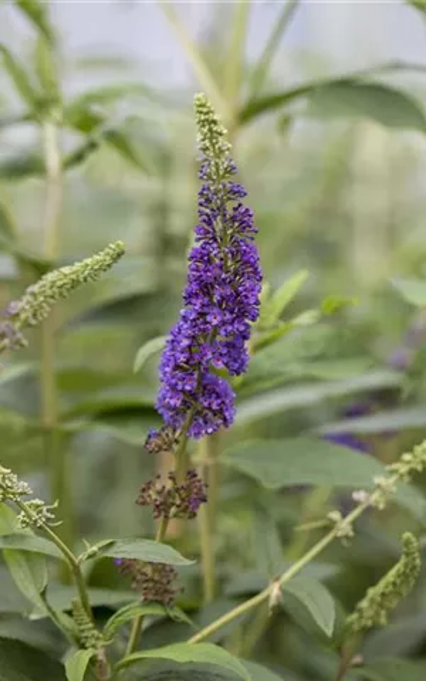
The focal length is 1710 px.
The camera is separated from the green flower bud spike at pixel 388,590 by 32.1 inches.
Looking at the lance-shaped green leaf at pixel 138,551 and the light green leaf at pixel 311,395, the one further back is the light green leaf.
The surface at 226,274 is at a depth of 29.6 inches.
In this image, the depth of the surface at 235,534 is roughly 50.4 inches.
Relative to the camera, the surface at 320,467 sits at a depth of 36.8 inches.
